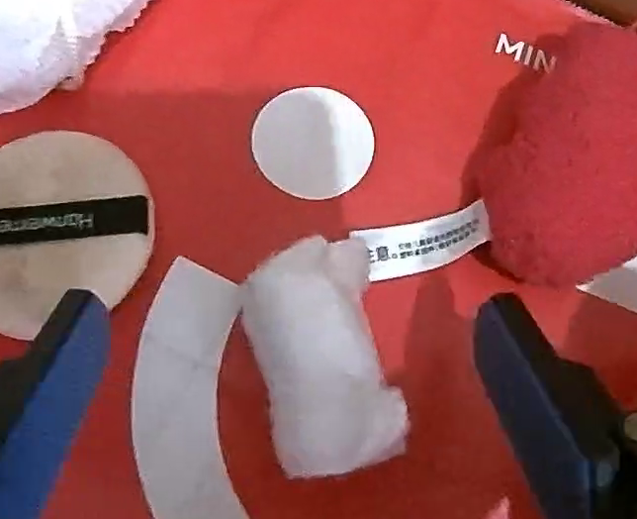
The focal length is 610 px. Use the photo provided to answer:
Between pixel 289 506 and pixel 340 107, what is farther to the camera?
pixel 340 107

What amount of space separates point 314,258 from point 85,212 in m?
0.054

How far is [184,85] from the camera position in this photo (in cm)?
16.0

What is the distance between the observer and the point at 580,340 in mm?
145

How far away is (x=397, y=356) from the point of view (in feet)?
0.469

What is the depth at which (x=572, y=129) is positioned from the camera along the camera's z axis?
13.0 cm

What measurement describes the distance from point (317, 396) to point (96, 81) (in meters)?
0.106

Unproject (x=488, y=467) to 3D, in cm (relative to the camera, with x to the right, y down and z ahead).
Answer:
(4.0, 5.1, 13.6)

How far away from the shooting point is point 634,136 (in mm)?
127

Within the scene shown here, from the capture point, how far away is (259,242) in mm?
149

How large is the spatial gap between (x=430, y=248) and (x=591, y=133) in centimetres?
4.8

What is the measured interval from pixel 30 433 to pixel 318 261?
0.067m

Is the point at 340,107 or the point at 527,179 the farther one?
the point at 340,107

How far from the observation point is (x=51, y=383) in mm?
89

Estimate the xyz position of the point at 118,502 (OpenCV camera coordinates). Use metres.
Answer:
(-0.046, 0.059, 0.131)

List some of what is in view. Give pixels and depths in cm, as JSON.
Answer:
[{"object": "dark red fuzzy sponge", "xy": [584, 163], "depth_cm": 12.8}, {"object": "red printed plastic sheet", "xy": [393, 63], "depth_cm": 16.2}, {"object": "small white fluffy roll", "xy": [329, 361], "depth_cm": 12.1}]

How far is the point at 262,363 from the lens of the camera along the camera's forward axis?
128 millimetres

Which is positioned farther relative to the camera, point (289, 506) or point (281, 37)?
point (281, 37)
